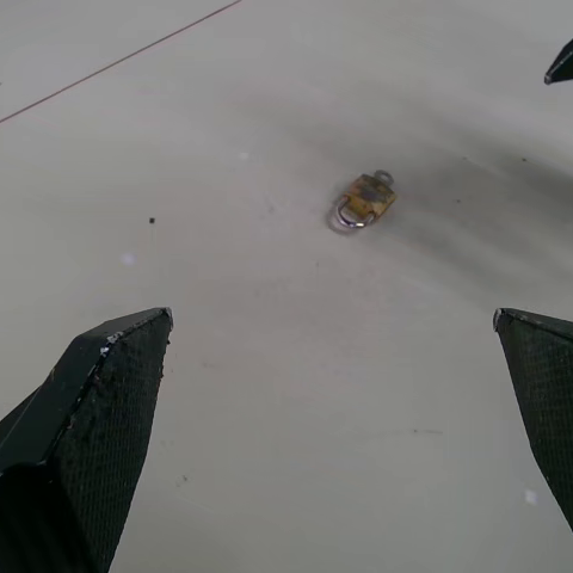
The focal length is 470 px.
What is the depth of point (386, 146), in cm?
27.9
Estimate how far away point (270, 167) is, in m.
0.241
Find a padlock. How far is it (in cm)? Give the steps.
Position in the image: (367, 198)
Opposite edges: (348, 186), (380, 218)
Apparent span = √((380 - 348)² + (218 - 186)²) = 45 px
True span ≈ 2.5 cm
Depth = focal length · true span / apparent span = 470 · 2.5 / 45 = 26.1 cm
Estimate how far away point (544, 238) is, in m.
0.267
